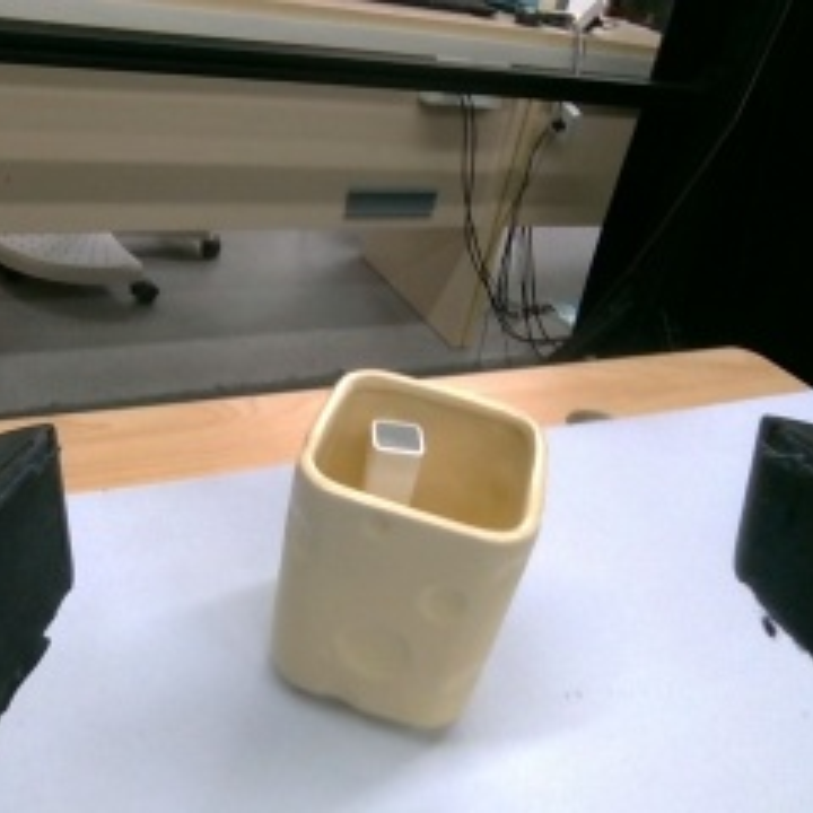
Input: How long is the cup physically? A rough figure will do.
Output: about 126 mm
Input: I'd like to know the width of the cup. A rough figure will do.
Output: about 79 mm
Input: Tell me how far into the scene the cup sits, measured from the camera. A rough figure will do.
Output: about 233 mm
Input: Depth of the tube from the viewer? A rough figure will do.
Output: about 283 mm
